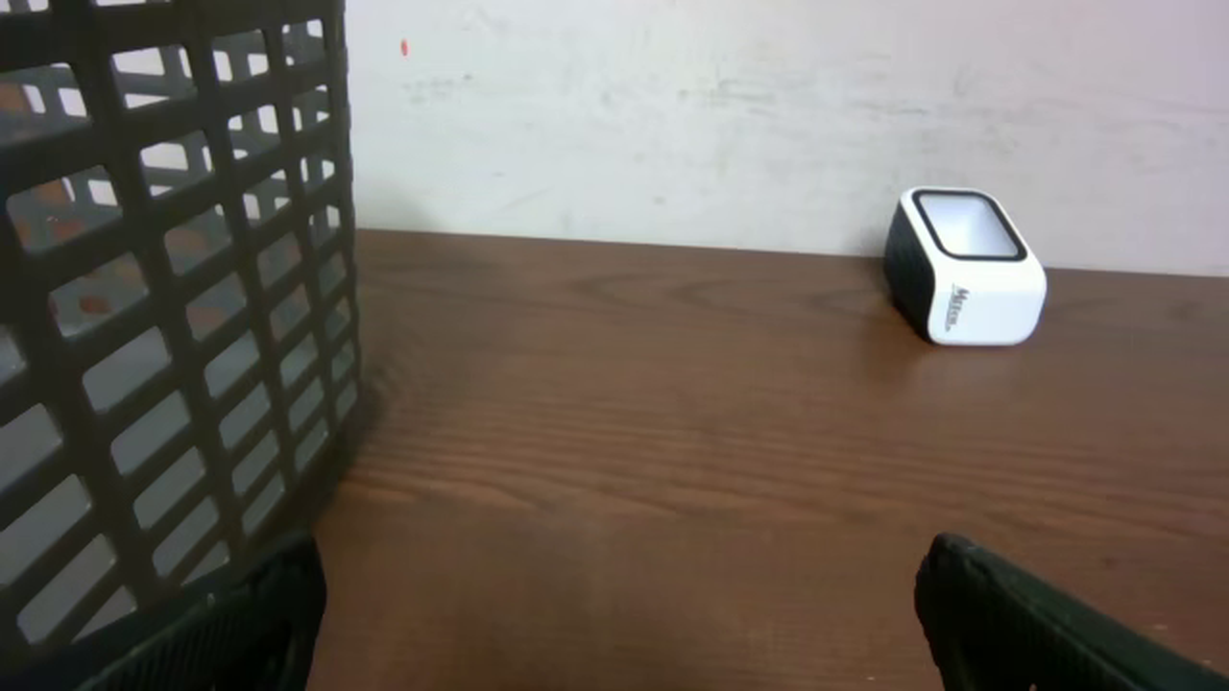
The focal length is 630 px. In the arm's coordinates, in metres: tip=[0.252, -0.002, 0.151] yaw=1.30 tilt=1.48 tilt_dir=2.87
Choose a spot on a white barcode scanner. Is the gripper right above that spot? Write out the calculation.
White barcode scanner: at (963, 267)
Where the gripper would land: below the picture
Gap right in the picture: about 0.248 m
Gap up in the picture: about 0.341 m
Picture right, in the arm's axes = (cos(yaw), sin(yaw)) = (cos(1.30), sin(1.30)) = (0.267, 0.964)
Picture up, in the arm's axes = (-sin(yaw), cos(yaw)) = (-0.964, 0.267)
Move = gap right * picture right + gap up * picture up = 0.248 * (0.267, 0.964) + 0.341 * (-0.964, 0.267) = (-0.263, 0.330) m
New position = tip + move = (0.252, -0.002) + (-0.263, 0.330) = (-0.011, 0.328) m
Length of the move = sqrt((-0.263)^2 + 0.330^2) = 0.422 m
Lined up (within 0.02 m)? 0.422 >= 0.02, so no
